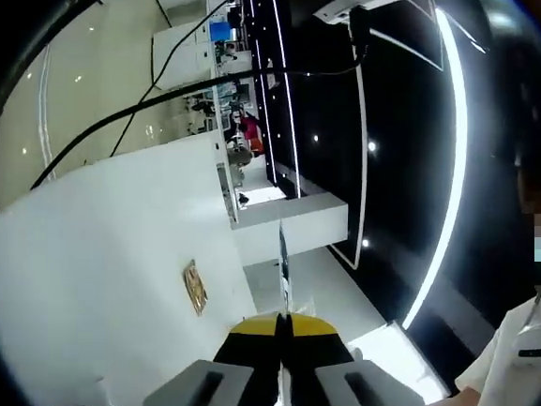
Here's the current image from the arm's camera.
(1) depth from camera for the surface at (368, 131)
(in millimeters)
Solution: Somewhere near 2441 millimeters.
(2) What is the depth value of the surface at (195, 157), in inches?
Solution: The camera is 17.5 inches from the surface at (195, 157).
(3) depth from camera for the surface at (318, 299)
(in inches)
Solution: 116.3 inches from the camera.
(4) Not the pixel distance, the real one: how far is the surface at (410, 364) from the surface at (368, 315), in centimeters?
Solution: About 114.9 centimeters apart.
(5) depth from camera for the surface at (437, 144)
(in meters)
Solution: 1.483 meters from the camera.
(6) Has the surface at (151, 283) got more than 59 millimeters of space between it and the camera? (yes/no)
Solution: Yes
